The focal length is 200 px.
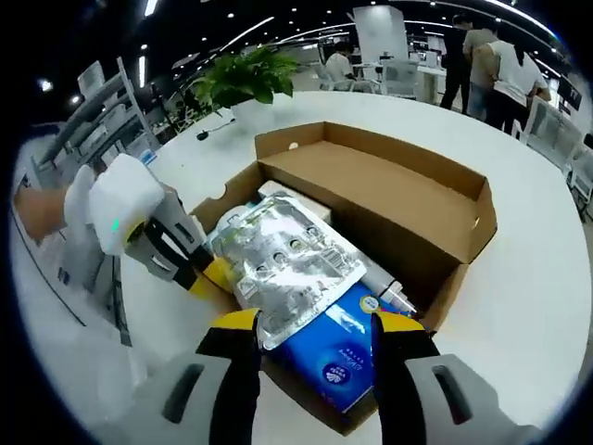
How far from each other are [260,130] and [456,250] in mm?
693

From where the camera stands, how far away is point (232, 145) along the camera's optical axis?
2.003 ft

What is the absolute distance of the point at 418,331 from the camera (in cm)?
7.0

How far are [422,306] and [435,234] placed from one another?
81mm

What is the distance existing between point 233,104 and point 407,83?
2563 millimetres

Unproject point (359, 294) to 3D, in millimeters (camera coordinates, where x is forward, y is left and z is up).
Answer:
(154, -42, -57)

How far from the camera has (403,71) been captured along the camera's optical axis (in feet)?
5.82

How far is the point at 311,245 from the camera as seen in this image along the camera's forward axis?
18.2 cm

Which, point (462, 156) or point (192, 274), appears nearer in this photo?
point (192, 274)

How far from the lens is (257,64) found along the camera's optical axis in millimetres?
419

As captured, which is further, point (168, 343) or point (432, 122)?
point (432, 122)

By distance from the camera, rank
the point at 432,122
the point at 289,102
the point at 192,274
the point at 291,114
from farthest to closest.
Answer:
the point at 289,102, the point at 291,114, the point at 432,122, the point at 192,274

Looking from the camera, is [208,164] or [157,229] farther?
[208,164]

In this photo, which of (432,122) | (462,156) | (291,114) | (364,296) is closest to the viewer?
(364,296)

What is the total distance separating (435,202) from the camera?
0.621 ft

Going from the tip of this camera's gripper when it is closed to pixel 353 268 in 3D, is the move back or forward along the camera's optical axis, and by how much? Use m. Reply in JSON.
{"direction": "forward", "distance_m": 0.029}

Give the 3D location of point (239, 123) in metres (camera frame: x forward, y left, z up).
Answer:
(0.618, 0.258, 0.379)

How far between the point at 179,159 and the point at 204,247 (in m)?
0.79

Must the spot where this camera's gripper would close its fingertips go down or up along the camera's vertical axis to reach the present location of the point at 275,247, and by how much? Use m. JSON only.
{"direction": "up", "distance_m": 0.034}

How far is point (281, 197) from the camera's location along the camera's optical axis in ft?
0.79

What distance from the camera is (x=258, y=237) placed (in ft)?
0.68

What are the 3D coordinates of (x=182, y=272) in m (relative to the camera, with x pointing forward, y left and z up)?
(0.171, 0.133, -0.048)

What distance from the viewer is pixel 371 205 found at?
0.18 m

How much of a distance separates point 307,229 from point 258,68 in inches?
22.37

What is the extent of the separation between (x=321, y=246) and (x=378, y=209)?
6.2 cm

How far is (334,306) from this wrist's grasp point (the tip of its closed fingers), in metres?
0.03

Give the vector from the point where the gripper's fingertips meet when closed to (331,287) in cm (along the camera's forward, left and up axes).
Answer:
(2.4, -0.6, 0.6)
